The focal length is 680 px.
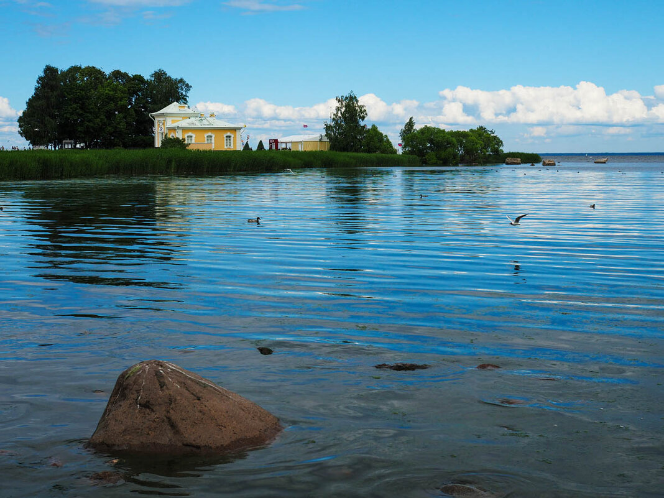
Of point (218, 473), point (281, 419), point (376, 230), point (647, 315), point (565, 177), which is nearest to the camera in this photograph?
point (218, 473)

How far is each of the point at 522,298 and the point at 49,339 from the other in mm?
6299

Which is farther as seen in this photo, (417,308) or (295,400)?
(417,308)

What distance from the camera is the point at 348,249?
1529 centimetres

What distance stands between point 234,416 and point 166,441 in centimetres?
50

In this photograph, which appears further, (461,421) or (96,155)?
(96,155)

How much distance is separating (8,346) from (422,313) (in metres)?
4.91

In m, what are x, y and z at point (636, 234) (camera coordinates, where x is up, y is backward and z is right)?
(0.40, -18.30, 8.15)

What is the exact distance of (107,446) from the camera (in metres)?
4.84

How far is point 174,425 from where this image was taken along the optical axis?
482 cm

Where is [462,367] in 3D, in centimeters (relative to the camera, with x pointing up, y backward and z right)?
(-116, -664, 127)

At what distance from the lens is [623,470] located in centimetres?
457

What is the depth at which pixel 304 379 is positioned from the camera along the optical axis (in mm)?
6340

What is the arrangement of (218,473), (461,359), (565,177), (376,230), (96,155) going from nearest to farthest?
(218,473), (461,359), (376,230), (96,155), (565,177)

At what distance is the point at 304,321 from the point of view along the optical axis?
852 centimetres

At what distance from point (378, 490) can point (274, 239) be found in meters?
13.1

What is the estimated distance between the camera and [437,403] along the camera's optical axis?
575 centimetres

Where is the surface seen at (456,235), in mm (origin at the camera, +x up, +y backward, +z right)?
(343, -17953, 3277)

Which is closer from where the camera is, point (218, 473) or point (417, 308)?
point (218, 473)

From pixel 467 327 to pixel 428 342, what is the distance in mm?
829

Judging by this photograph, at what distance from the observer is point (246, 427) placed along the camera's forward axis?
5.02 meters

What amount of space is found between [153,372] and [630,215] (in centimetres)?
2251

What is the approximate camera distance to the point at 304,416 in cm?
548
